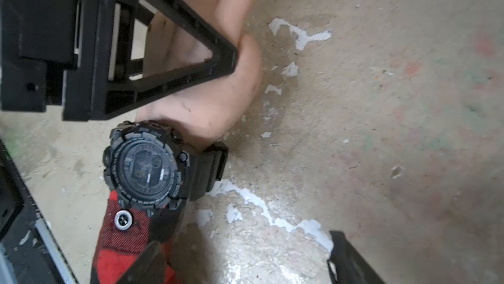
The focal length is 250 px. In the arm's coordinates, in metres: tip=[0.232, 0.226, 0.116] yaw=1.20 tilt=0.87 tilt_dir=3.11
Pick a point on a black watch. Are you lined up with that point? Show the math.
Black watch: at (157, 173)
Spot straight below the gripper: (299, 232)
Offset right in the picture ≈ -0.067 m
Offset up in the picture ≈ 0.034 m
Picture right, in the arm's axes = (cos(yaw), sin(yaw)) = (cos(1.20), sin(1.20)) = (0.362, 0.932)
Picture up, in the arm's axes = (-sin(yaw), cos(yaw)) = (-0.932, 0.362)
Move = offset right · picture right + offset up · picture up = -0.067 · (0.362, 0.932) + 0.034 · (-0.932, 0.362) = (-0.056, -0.050) m
Goal = tip + move = (0.232, 0.226) + (-0.056, -0.050) = (0.176, 0.176) m
Distance to move = √((-0.056)² + (-0.050)²) = 0.075 m
Lined up (within 0.02 m)? 0.075 ≥ 0.02, so no
